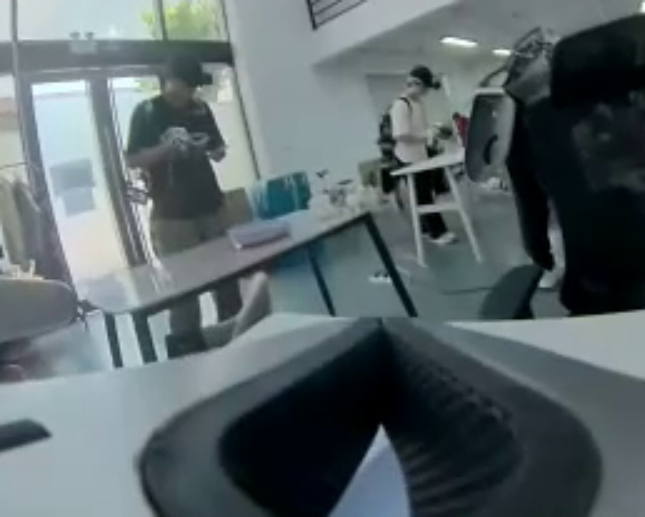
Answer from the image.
Is point (281, 118) nearer the camera than point (101, 93) is? Reply YES or NO. Answer: NO
Compute the norm of the vector from point (281, 118) to point (101, 93). Round it. Answer: approx. 2.2 m
Could you figure out which of point (578, 63) and point (366, 470) is farther away? Answer: point (578, 63)
How far into the scene is point (558, 118), counting from the camera? Round it. Answer: approx. 0.8 m
depth of point (148, 126)
Round it. Answer: approx. 1.8 m
What's the range from the camera to point (61, 171)? Round it. Answer: approx. 3.4 m
How far is point (558, 118) to point (61, 171)? Round it. Answer: approx. 4.2 m
